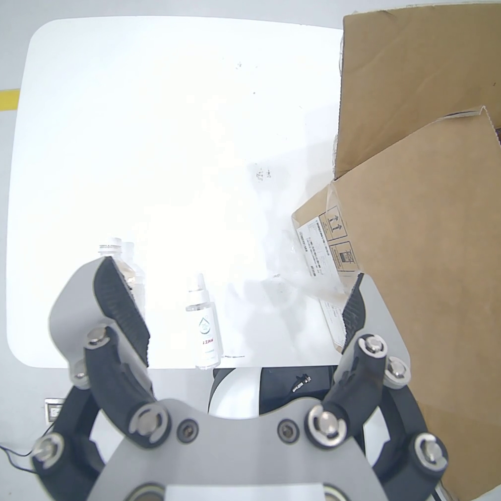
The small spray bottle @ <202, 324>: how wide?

4.1 centimeters

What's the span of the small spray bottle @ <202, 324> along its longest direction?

13.3 centimeters

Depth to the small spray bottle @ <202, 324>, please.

33.6 centimeters

